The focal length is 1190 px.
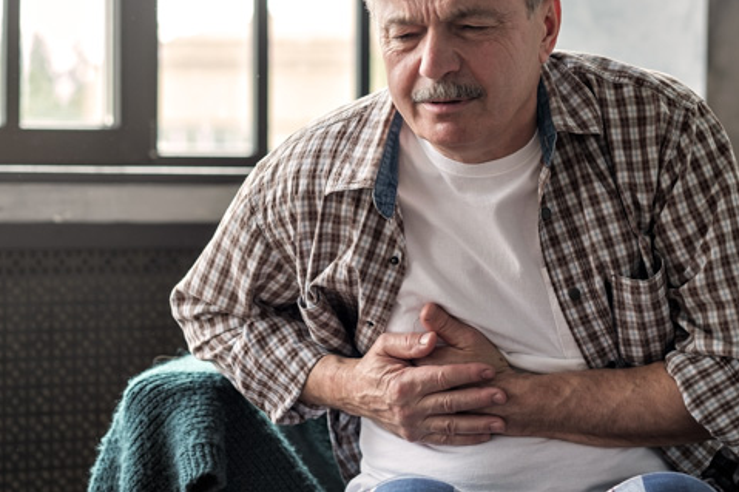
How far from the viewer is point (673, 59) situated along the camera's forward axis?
3.04 metres

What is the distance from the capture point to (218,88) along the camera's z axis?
10.5ft

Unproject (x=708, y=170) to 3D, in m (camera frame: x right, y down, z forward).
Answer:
(0.42, -0.09, 1.48)

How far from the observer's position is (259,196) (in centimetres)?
168

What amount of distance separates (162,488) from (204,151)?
5.38ft

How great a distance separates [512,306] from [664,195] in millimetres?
243

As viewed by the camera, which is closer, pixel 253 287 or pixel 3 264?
pixel 253 287

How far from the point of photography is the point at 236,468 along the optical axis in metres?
1.67

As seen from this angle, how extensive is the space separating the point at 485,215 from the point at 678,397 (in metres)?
0.34

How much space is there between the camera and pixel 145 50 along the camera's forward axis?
303cm

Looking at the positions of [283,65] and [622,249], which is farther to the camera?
[283,65]

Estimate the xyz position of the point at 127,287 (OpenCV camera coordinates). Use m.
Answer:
(-0.58, 0.10, 2.87)

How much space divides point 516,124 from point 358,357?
15.4 inches

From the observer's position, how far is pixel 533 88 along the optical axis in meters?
1.54

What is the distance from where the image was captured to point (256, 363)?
1646mm

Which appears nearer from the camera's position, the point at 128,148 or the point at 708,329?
the point at 708,329

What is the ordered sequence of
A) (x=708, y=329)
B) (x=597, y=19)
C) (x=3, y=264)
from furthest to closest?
(x=597, y=19), (x=3, y=264), (x=708, y=329)

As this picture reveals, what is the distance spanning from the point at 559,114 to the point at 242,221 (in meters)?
0.47

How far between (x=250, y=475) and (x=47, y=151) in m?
1.52

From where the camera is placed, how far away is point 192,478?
1.57 metres

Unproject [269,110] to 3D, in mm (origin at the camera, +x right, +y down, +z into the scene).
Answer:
(-274, -371, 3257)

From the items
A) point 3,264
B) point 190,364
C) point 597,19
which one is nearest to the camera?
point 190,364

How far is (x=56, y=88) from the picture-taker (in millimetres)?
2993
